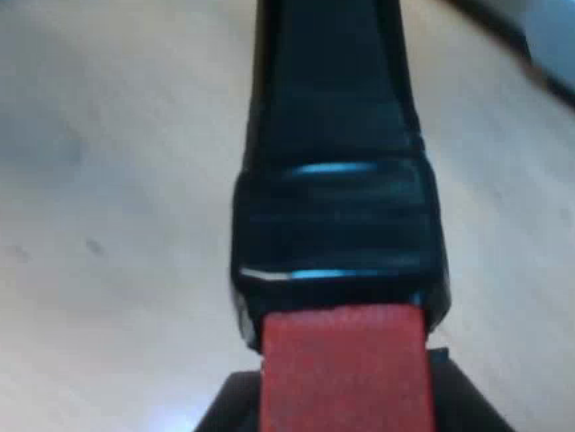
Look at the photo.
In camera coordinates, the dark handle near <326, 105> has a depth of four inches.
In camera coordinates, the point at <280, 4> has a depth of five inches.
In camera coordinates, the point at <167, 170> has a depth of thirteen inches.
